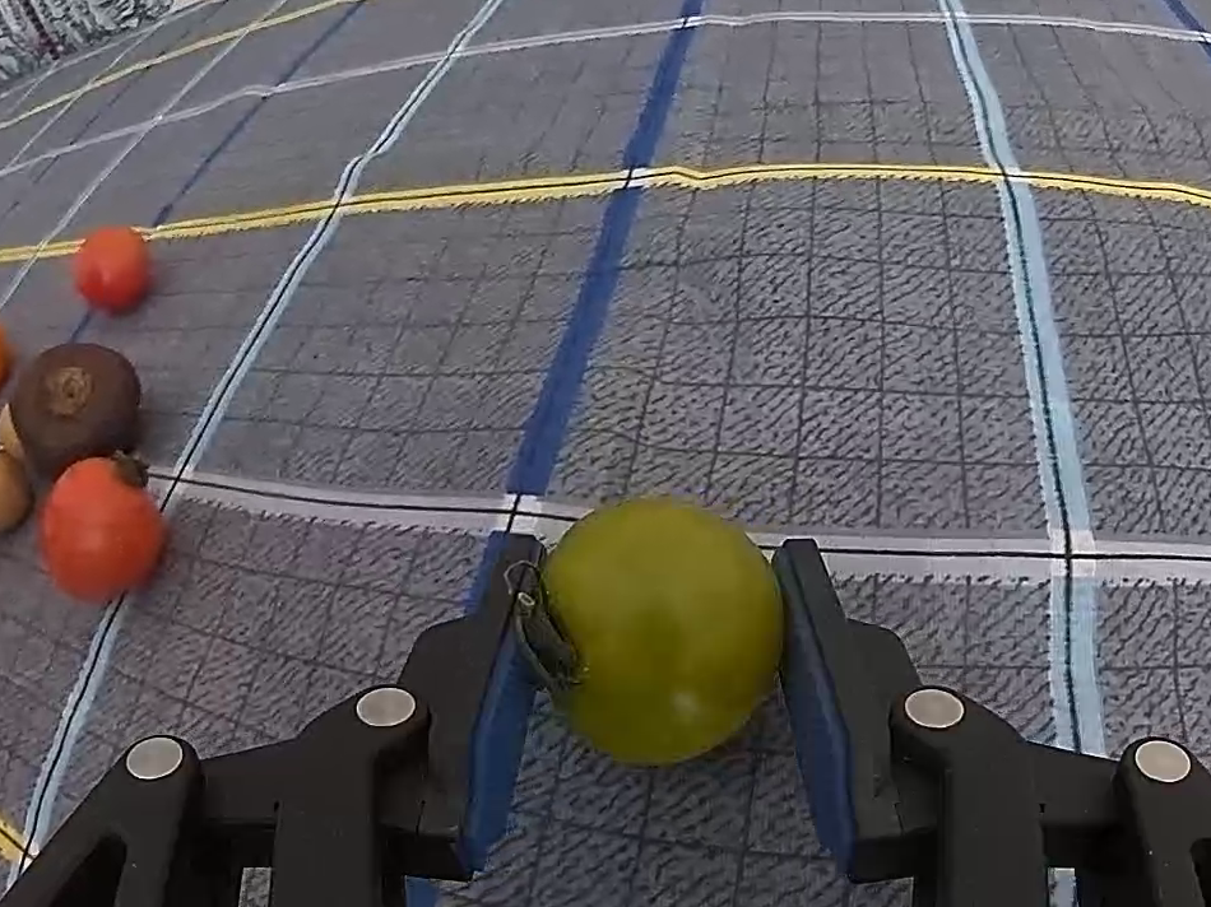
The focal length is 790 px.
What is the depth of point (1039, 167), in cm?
19.3
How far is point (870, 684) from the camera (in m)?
0.081
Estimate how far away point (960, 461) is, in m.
0.140
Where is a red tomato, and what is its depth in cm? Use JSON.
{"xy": [110, 269], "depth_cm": 22.5}
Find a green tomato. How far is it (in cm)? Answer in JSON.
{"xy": [662, 596], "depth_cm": 9.6}
